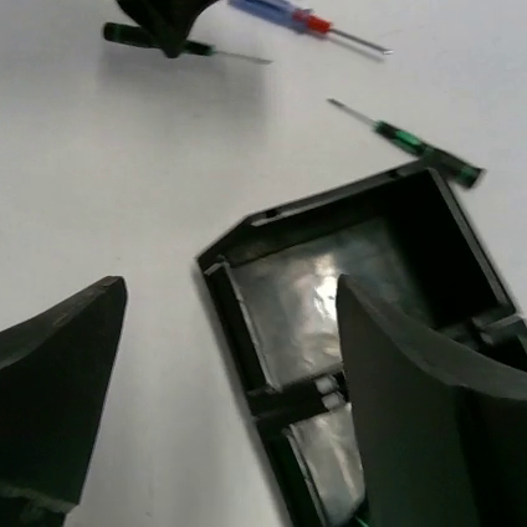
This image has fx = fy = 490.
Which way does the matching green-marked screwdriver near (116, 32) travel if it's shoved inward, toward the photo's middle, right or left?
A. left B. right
B.
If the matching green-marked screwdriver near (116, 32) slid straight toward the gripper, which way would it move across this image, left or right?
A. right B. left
A.
